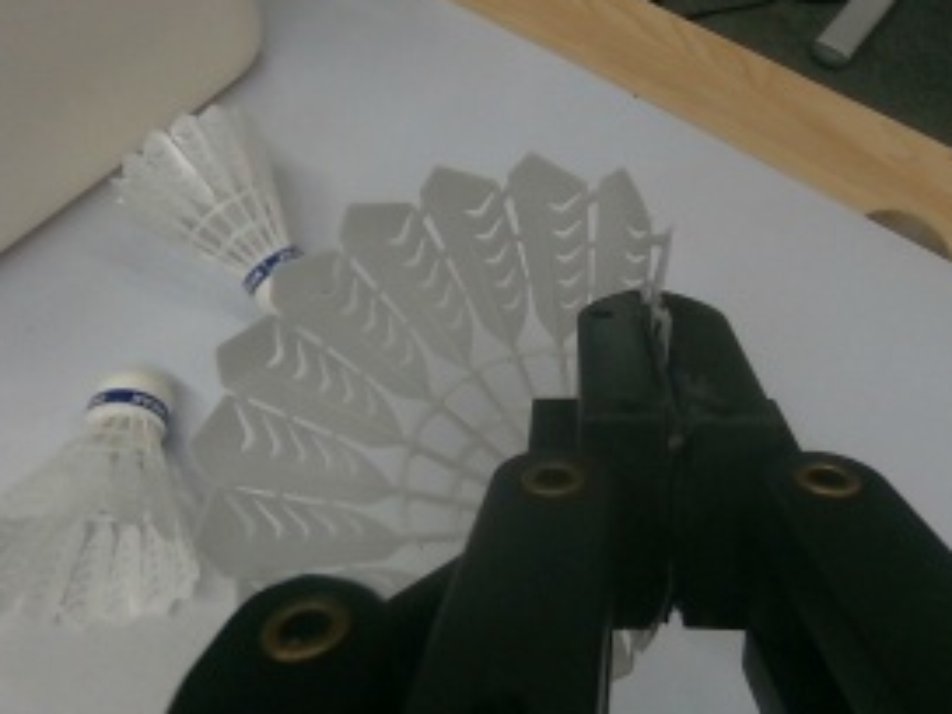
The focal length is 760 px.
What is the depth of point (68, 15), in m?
0.265
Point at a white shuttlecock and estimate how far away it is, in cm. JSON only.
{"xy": [78, 554], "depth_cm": 24.5}
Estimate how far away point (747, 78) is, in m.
0.434
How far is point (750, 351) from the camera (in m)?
0.318
